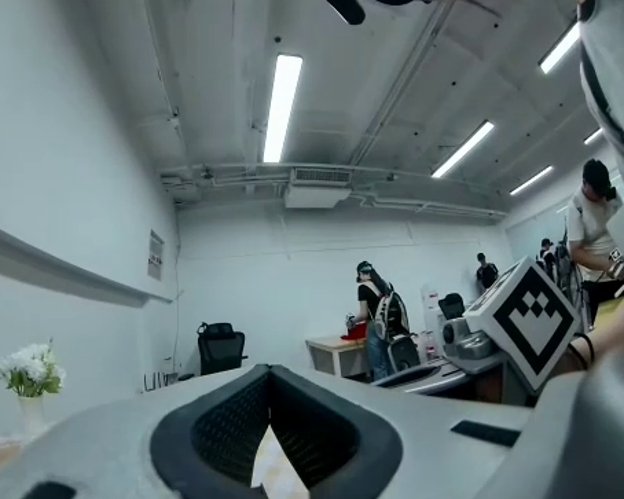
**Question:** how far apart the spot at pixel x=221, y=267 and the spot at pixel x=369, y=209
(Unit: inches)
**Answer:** Approximately 118.1 inches

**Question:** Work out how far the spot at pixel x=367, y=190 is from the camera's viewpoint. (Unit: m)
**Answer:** Approximately 3.667 meters

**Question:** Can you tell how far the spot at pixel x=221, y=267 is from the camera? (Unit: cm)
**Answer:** Approximately 292.8 centimeters

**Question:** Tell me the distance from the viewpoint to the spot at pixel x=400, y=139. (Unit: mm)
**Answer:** Approximately 3420 millimeters

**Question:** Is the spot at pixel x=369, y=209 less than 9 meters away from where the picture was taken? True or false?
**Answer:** True

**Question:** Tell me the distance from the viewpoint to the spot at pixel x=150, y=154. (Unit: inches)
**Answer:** Approximately 76.1 inches

